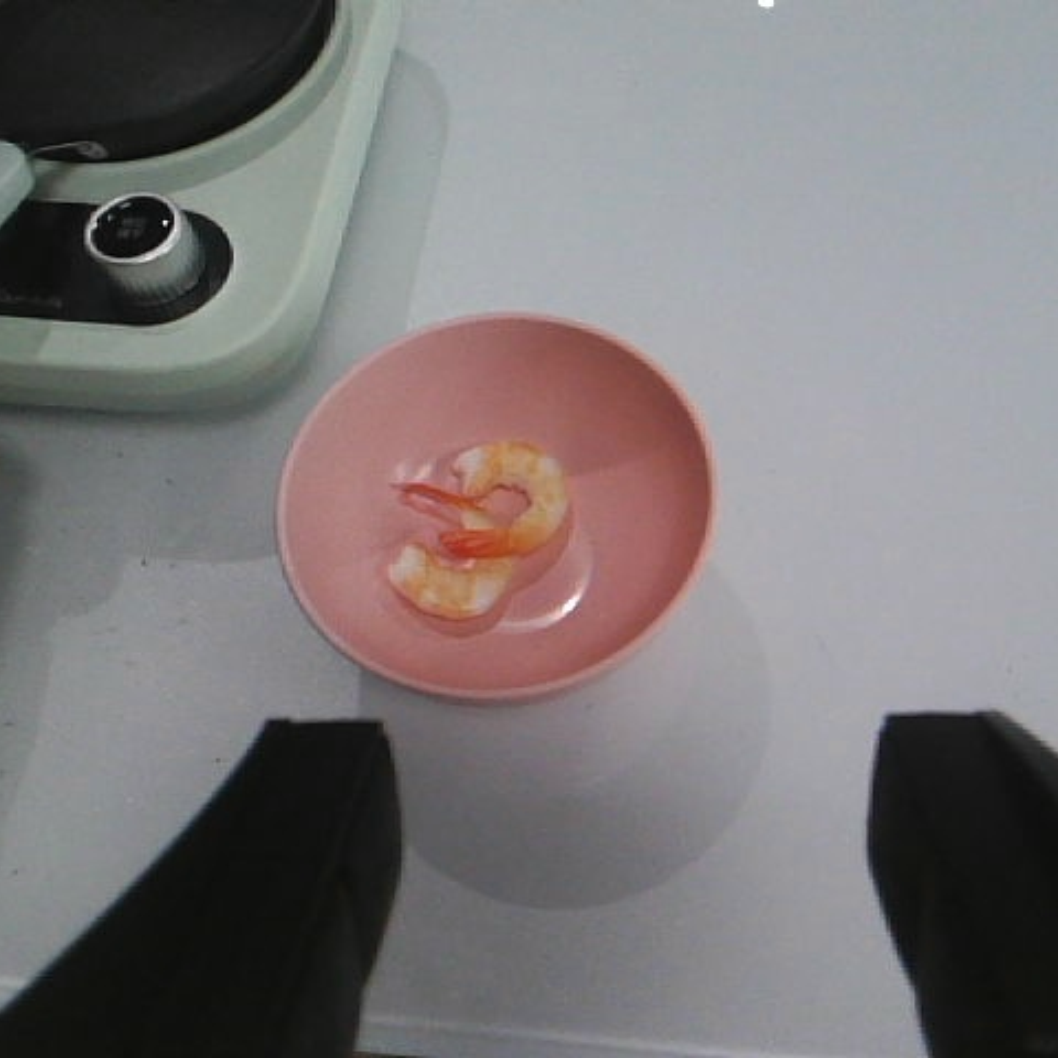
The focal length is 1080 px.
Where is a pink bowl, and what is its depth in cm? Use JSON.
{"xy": [556, 384], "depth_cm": 37.1}
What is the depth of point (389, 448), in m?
0.368
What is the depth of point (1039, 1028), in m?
0.074
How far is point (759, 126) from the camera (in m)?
0.484
